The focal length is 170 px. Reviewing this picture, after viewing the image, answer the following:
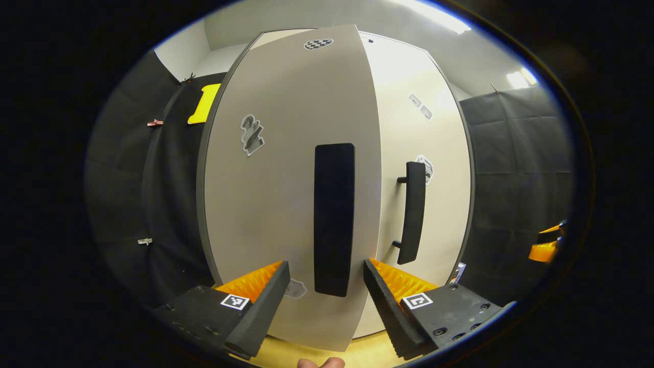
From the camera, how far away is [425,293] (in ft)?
0.214

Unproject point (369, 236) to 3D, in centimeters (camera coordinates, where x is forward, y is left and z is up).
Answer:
(13.4, -3.8, -5.0)

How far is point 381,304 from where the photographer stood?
3.08 inches

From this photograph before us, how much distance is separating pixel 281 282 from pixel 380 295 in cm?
8.2

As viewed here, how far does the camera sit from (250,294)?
80 mm

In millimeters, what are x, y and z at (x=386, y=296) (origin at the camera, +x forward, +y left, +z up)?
(78, -39, -80)

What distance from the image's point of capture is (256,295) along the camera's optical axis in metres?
0.081

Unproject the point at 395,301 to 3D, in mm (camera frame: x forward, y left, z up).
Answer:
(70, -43, -81)

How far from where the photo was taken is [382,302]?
0.078 metres

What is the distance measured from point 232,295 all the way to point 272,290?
0.033 m

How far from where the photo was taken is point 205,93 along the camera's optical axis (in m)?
0.617

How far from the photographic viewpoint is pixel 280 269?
0.401ft

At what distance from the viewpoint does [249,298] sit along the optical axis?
0.247 feet

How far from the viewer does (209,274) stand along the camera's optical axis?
0.609m
